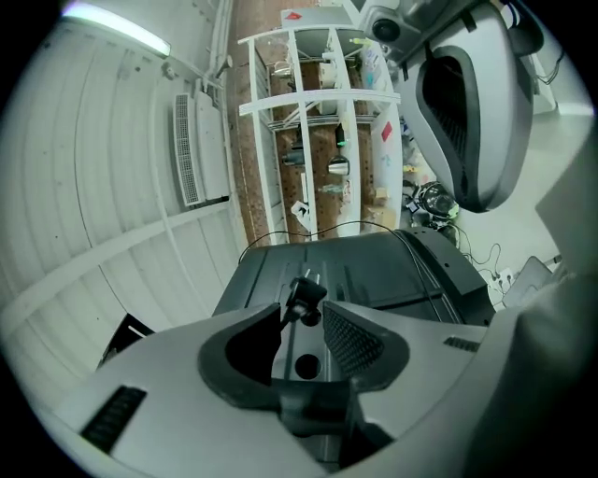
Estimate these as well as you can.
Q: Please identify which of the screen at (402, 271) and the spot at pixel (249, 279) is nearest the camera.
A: The screen at (402, 271) is in front.
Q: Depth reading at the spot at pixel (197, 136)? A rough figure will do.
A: Its depth is about 4 feet.
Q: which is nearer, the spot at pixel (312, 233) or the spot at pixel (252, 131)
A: The spot at pixel (312, 233), by the look of it.
